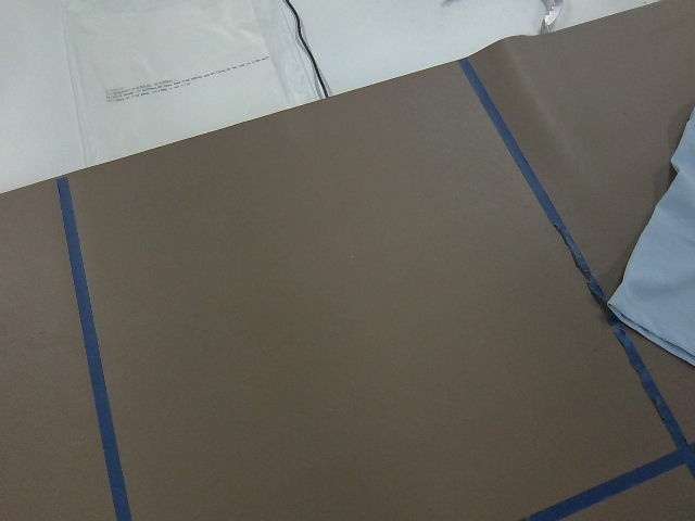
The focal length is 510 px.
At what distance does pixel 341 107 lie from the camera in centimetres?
48.8

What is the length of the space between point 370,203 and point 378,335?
0.120 m

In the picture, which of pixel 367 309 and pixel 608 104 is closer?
pixel 367 309

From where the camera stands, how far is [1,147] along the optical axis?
23.20 inches

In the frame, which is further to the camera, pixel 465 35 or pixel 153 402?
pixel 465 35

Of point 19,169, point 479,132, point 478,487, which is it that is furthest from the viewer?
point 19,169

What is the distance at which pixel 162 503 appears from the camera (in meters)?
0.362

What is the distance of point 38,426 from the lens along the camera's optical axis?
380 millimetres

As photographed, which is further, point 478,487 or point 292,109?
point 292,109

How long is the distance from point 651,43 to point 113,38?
635mm

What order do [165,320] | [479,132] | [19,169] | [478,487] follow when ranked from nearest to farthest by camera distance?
[478,487] → [165,320] → [479,132] → [19,169]

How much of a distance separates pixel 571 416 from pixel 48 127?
2.082 feet

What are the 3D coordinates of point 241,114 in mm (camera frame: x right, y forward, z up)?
(-128, 610, 180)

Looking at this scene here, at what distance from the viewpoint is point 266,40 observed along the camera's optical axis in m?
0.653

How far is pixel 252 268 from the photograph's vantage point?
42.7 cm

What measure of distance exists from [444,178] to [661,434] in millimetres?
267

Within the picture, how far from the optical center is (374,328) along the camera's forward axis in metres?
0.409

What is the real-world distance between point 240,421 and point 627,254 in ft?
1.147

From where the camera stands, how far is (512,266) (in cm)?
42.9

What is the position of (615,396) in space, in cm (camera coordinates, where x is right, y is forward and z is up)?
(20.7, 39.0, -10.3)

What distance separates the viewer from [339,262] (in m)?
0.430

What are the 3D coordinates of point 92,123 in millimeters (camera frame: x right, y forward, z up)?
(-305, 603, 168)

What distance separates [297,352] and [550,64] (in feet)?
1.250
